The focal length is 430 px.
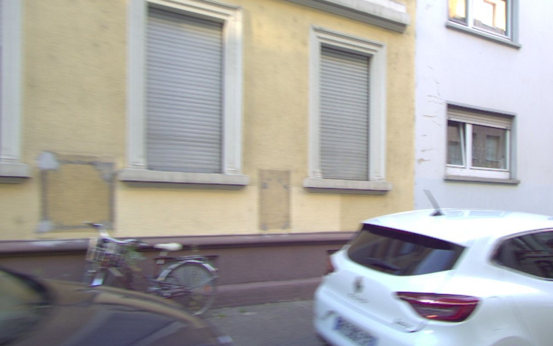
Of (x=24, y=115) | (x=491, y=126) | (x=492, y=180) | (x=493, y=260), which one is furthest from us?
(x=491, y=126)

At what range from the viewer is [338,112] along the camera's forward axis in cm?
684

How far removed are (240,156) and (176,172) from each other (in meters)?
0.92

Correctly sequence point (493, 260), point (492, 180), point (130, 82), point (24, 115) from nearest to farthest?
point (493, 260), point (24, 115), point (130, 82), point (492, 180)

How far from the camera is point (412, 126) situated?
7306mm

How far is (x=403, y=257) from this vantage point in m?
2.79

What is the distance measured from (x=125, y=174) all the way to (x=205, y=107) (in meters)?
1.42

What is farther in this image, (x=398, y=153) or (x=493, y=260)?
(x=398, y=153)

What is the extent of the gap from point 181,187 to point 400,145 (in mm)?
3740

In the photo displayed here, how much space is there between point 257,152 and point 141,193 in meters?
1.63

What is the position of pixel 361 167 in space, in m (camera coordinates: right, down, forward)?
(1.44, -0.09, 7.06)

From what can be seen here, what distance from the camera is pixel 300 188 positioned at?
6.32 m

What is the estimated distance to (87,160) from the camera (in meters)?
5.18

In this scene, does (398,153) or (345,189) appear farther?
(398,153)

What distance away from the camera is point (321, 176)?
6322 millimetres

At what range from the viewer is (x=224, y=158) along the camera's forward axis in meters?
5.89

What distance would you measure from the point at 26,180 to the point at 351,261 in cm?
374

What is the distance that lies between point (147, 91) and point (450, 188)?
5.36 meters

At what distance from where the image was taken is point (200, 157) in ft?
19.4

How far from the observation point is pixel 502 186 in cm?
820

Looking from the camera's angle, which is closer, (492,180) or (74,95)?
(74,95)

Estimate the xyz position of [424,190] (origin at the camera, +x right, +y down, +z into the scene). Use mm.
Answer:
(2633, 285, 7350)

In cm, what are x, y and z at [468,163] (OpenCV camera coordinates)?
(375, -18, 802)
